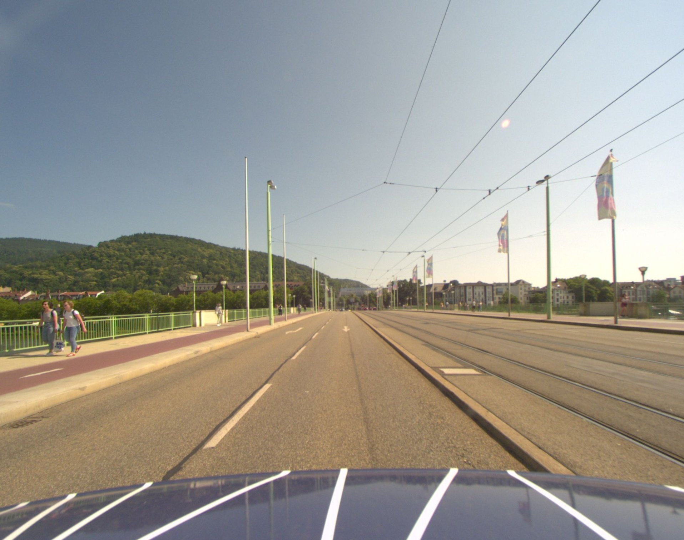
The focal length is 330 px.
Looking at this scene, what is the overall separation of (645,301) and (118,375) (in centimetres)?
2900

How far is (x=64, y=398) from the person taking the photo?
557 centimetres

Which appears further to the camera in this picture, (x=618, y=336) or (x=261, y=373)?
(x=618, y=336)

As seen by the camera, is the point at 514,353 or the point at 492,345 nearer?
the point at 514,353

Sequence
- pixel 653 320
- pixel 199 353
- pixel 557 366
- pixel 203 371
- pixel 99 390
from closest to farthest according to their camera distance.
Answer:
1. pixel 99 390
2. pixel 557 366
3. pixel 203 371
4. pixel 199 353
5. pixel 653 320

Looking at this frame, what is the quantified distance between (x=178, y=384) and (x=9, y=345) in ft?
22.6

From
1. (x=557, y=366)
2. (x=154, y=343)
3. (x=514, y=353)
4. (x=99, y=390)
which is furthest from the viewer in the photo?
(x=154, y=343)

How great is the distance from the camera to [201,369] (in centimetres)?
895

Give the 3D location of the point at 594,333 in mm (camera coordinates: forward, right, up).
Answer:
(15441, 12232, -3130)

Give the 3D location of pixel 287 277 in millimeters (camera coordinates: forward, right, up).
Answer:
(30545, -5169, -804)

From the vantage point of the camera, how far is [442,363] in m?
8.20

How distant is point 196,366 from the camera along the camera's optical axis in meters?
9.46

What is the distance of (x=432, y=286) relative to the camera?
56641mm

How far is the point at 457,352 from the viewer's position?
980cm

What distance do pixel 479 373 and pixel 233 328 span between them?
17.4 m

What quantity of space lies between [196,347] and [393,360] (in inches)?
304

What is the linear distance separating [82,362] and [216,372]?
4267 mm

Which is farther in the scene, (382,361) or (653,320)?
(653,320)

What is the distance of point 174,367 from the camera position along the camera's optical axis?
9027mm

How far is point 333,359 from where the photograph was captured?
31.5 ft

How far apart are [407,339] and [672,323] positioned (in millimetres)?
16257

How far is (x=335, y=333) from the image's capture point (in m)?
18.1

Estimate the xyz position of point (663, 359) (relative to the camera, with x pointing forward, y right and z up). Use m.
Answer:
(7.86, 8.01, -2.25)
